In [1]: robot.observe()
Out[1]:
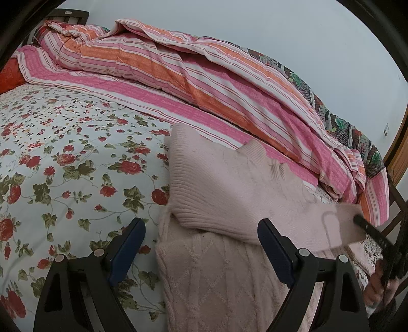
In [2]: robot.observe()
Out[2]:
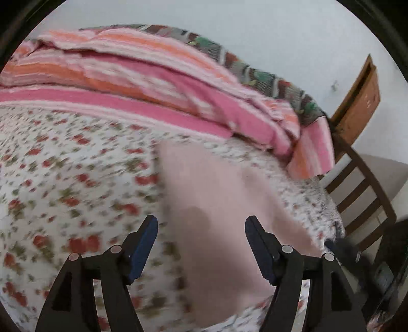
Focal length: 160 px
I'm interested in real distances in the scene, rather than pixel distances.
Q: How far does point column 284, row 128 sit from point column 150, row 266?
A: 599 millimetres
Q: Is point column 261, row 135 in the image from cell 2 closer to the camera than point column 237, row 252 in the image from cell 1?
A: no
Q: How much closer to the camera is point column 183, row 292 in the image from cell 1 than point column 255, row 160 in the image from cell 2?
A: 417 millimetres
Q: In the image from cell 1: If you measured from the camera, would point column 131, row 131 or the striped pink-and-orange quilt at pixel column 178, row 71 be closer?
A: point column 131, row 131
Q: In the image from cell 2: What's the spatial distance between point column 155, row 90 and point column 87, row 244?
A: 375 millimetres
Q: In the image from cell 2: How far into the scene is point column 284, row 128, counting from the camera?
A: 522 millimetres
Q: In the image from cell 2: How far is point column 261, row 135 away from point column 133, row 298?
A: 551 millimetres
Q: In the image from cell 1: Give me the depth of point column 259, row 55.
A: 367 millimetres
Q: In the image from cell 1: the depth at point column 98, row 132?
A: 162 millimetres
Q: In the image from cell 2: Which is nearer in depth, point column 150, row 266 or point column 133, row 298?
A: point column 133, row 298
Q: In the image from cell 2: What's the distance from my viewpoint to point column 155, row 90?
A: 352 millimetres
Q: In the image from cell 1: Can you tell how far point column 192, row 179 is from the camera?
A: 144 millimetres
